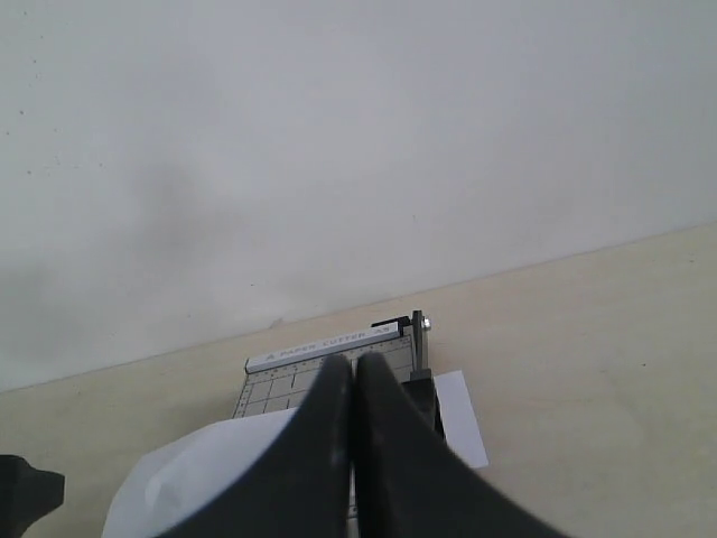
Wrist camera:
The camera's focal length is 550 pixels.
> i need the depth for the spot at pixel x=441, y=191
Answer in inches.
about 25.1 inches
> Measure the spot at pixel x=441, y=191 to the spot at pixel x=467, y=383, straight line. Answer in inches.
about 9.1 inches
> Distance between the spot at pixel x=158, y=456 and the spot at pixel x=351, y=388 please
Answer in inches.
about 17.5 inches
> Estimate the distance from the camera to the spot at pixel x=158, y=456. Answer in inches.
about 18.9 inches
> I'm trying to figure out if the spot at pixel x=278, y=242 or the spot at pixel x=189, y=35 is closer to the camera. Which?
the spot at pixel x=189, y=35
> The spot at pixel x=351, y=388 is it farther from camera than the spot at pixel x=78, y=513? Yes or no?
no
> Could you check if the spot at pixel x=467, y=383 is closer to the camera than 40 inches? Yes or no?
yes
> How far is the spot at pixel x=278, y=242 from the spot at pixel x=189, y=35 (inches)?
about 9.8 inches
